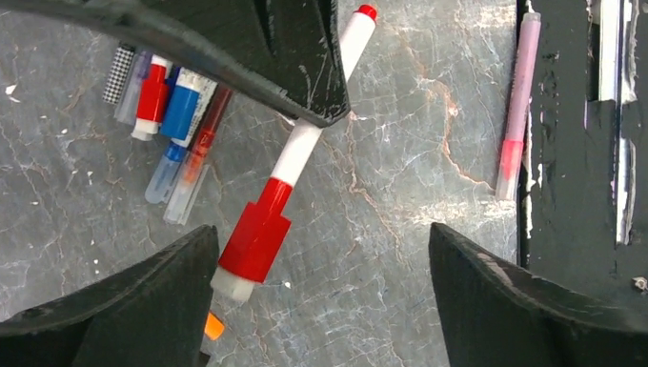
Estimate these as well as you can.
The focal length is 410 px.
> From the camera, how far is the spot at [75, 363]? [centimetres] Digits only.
6.5
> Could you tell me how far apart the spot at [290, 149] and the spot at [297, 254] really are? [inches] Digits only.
6.2
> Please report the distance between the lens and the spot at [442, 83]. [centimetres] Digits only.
26.7
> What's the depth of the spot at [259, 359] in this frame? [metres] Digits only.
0.292
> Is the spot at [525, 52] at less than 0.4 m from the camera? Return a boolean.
true
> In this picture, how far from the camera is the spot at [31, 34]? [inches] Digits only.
10.3
